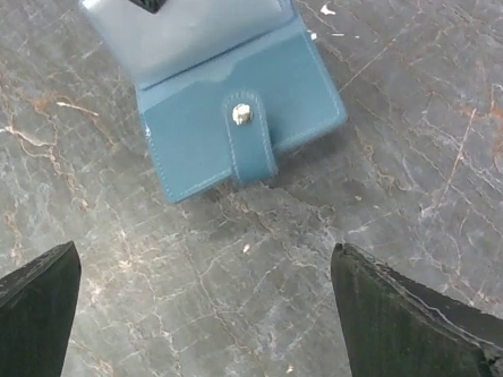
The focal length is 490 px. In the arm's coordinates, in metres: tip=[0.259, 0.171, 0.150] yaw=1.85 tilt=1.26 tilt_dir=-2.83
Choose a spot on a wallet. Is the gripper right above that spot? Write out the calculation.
Wallet: at (237, 94)
Where the gripper would land: (231, 317)
Offset right in the image ~ 0.009 m
Offset up in the image ~ 0.104 m
Image right, in the arm's axes = (cos(yaw), sin(yaw)) = (cos(1.85), sin(1.85)) = (-0.276, 0.961)
Image up, in the arm's axes = (-sin(yaw), cos(yaw)) = (-0.961, -0.276)
Move = offset right * image right + offset up * image up = 0.009 * (-0.276, 0.961) + 0.104 * (-0.961, -0.276) = (-0.102, -0.020) m
Goal = tip + move = (0.259, 0.171) + (-0.102, -0.020) = (0.157, 0.151) m
Distance to move = sqrt((-0.102)**2 + (-0.020)**2) = 0.104 m
Lined up (within 0.02 m)? 0.104 >= 0.02, so no
